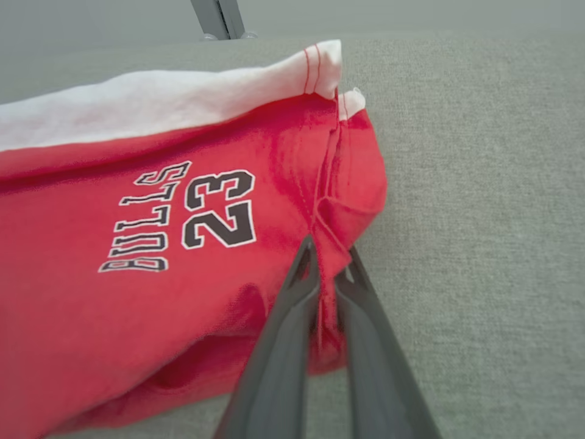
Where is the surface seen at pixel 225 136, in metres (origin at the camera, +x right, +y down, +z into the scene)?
(-0.032, -0.039, 0.146)

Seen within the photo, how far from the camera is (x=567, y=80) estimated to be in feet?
0.56

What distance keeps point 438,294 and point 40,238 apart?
0.553ft

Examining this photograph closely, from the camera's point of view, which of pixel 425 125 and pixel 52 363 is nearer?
pixel 52 363

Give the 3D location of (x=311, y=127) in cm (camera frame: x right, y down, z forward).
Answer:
(0.9, -4.1, 13.3)

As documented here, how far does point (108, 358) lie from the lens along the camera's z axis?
0.336ft

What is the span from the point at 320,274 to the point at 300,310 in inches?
0.64

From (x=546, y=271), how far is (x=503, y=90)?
0.12m

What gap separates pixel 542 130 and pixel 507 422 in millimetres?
143

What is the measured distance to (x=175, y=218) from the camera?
0.13 metres

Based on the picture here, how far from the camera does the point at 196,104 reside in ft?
0.45

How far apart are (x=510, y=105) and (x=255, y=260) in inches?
6.63

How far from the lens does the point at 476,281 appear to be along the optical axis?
111 mm

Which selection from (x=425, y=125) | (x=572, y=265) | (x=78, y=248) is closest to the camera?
(x=572, y=265)

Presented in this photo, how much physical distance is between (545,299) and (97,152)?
0.655 feet

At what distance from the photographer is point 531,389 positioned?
0.09 meters

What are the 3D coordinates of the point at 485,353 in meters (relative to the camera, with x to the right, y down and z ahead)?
(0.067, 0.046, 0.098)

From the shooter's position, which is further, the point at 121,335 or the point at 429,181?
the point at 429,181

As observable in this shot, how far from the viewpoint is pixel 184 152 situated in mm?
148

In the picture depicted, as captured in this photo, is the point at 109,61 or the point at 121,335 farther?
the point at 109,61

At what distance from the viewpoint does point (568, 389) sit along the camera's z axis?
8.9 cm

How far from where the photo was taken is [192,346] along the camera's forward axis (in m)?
0.11

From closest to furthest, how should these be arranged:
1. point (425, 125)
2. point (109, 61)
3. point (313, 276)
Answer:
1. point (313, 276)
2. point (425, 125)
3. point (109, 61)
